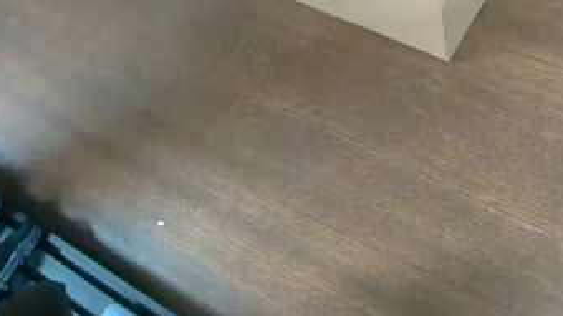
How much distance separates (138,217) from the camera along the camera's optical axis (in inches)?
16.15

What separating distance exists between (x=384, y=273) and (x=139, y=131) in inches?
8.74

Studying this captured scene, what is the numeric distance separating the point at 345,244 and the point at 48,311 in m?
0.270

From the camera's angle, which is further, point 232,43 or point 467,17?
point 232,43

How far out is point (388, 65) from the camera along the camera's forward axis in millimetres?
379

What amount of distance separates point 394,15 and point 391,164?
9.9 centimetres

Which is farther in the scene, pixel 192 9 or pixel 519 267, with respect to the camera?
pixel 192 9

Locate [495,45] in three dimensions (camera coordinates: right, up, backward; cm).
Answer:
(14.9, 7.8, -35.5)

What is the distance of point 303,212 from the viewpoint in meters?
0.366

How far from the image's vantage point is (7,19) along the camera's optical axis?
21.01 inches

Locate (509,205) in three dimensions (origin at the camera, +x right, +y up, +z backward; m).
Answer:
(0.140, -0.030, -0.321)

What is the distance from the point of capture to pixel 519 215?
318mm

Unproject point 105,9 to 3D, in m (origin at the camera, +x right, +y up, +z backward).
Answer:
(-0.159, 0.136, -0.494)

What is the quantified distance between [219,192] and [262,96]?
3.06 inches

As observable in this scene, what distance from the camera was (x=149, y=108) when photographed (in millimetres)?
439

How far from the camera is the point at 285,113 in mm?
395

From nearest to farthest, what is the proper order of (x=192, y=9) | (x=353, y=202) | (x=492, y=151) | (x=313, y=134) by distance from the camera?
(x=492, y=151), (x=353, y=202), (x=313, y=134), (x=192, y=9)

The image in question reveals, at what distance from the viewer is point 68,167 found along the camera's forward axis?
44.8cm

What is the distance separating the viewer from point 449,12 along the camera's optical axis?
12.25 inches

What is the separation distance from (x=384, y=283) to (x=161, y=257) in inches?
6.25

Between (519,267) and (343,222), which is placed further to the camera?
(343,222)

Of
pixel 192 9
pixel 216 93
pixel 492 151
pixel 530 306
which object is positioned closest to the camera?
pixel 530 306

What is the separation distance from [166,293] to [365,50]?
0.221 m
